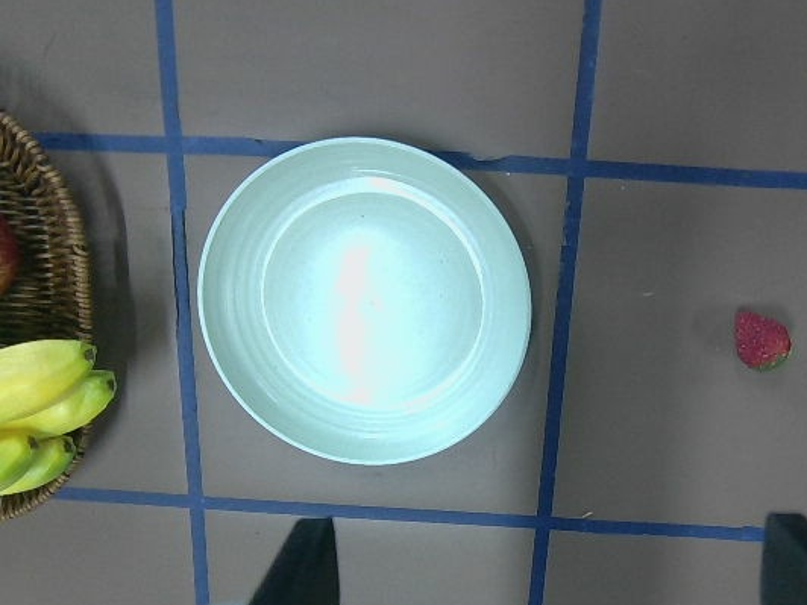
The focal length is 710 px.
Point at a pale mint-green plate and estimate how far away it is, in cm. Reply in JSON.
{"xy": [366, 311], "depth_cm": 43.4}
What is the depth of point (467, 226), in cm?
41.5
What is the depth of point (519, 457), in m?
0.471
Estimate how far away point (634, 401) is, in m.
0.458
